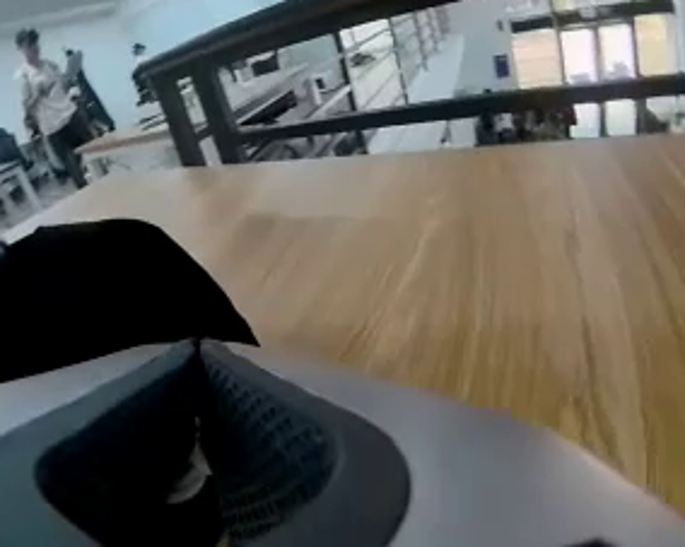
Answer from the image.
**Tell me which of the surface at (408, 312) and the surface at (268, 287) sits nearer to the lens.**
the surface at (408, 312)

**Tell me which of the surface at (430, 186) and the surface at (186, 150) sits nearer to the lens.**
the surface at (430, 186)

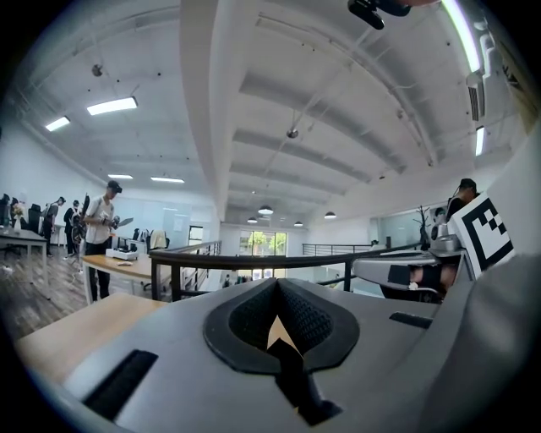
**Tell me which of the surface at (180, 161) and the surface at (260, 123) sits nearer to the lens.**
the surface at (260, 123)

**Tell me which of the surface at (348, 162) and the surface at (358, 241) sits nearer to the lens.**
the surface at (348, 162)

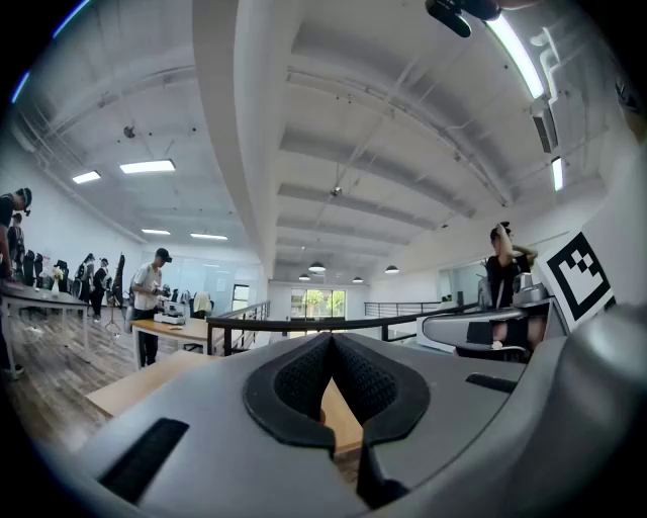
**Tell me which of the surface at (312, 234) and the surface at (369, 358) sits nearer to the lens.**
the surface at (369, 358)

